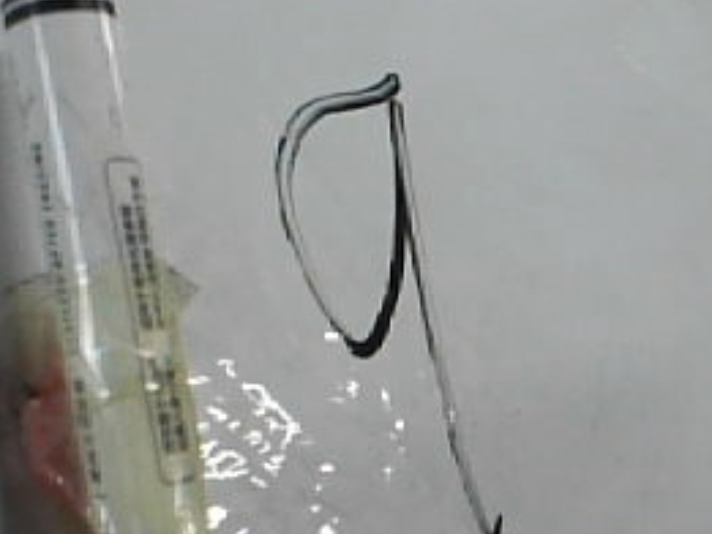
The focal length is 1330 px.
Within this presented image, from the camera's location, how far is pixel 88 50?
7.59 inches

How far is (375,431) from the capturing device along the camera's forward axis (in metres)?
0.28

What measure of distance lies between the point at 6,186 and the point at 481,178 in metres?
0.13

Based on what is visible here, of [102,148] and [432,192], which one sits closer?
[102,148]

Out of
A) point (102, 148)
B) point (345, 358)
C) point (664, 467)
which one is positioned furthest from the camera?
point (664, 467)

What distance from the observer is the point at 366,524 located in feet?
0.90

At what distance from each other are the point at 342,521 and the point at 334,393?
0.03 metres

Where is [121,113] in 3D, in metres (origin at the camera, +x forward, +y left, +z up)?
(0.194, 0.034, 0.022)

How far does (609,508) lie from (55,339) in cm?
18.0

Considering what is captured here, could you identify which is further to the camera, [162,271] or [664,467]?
[664,467]

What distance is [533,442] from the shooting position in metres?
0.32

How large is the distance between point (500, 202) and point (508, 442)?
0.06 meters

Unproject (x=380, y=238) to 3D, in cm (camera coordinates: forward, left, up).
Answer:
(29.0, -0.5, 0.6)

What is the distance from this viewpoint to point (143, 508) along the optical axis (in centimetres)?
18.7

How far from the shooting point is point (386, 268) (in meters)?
0.29

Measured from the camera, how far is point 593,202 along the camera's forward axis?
0.35m

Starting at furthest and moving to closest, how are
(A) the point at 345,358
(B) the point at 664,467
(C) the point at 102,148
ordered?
(B) the point at 664,467
(A) the point at 345,358
(C) the point at 102,148

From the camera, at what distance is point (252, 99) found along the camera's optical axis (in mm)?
268

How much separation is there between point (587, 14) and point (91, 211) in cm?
20.7

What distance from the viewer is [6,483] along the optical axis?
0.21m

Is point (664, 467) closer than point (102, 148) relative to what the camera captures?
No

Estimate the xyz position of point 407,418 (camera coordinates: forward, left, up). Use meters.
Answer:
(0.289, -0.011, -0.033)

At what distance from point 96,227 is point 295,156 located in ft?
0.30
